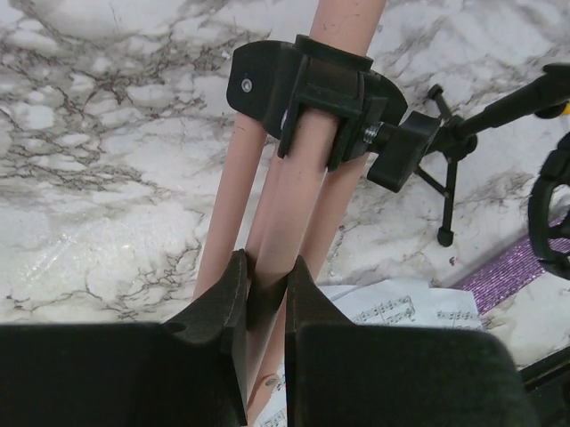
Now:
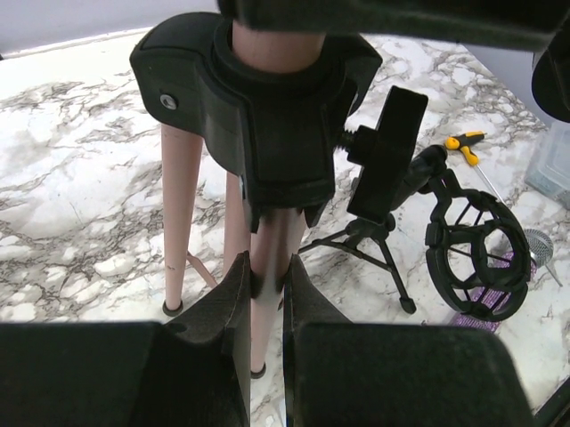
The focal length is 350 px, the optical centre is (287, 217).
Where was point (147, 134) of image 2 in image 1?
out of view
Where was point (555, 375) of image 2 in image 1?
[552, 344]
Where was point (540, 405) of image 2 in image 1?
[527, 364]
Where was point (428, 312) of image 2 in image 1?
[460, 251]
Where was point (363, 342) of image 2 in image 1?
on the gripper
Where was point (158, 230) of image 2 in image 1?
[206, 71]
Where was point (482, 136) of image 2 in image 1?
out of view
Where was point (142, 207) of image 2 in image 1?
[192, 38]
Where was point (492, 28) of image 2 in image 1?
moved
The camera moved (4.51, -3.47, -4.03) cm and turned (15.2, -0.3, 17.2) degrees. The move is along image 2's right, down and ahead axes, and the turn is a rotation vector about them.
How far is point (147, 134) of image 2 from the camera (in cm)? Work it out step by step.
Same point in image 1: out of view, so can't triangulate
Depth ≈ 44.9 cm
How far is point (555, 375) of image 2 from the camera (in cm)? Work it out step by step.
Same point in image 1: (552, 344)
Lens distortion: small
Corrected for the turn = (552, 344) rotated by (-15.2, 0.3, -17.2) degrees = (628, 361)
Parallax in x = 628 − 555 = 73 px
Pixels from centre = 628 − 287 = 341 px
Depth = (focal length × move right − pixels from centre × move ahead) ÷ parallax = (350 × 4.51 − 341 × (-4.03)) ÷ 73 = (1578.5 − (-1374.23)) ÷ 73 = 2952.73 ÷ 73 = 40.4 cm
